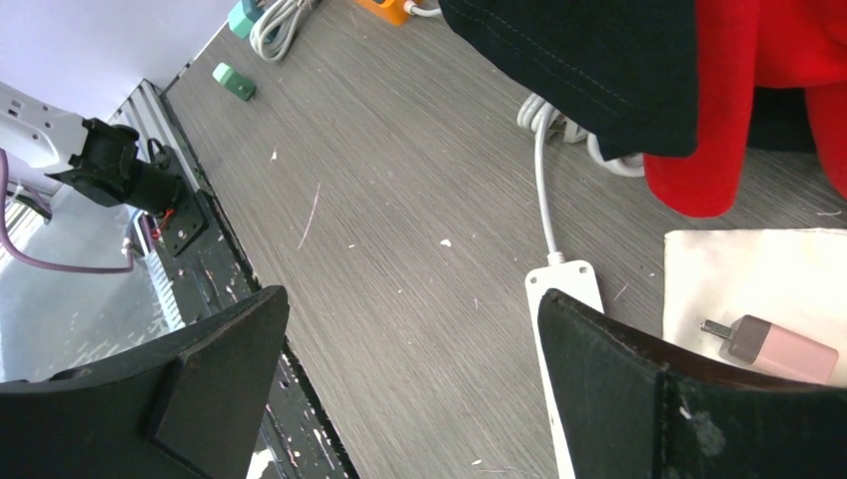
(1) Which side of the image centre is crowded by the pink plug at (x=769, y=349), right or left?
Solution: Right
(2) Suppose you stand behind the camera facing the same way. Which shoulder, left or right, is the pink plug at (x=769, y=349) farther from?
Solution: Left
